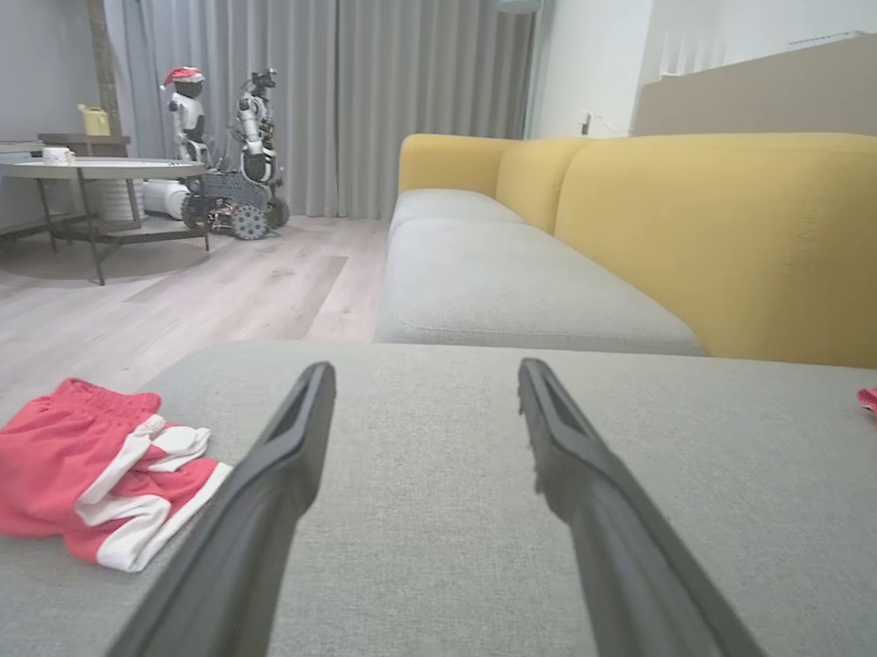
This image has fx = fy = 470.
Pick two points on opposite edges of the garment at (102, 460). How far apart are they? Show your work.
True size ~ 12.5 cm
Edges: (31, 535), (159, 401)
Size in pixels = sqrt((159 - 31)**2 + (535 - 401)**2) = 185 px
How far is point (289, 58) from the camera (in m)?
3.376
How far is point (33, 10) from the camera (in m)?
2.374
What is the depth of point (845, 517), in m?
0.326
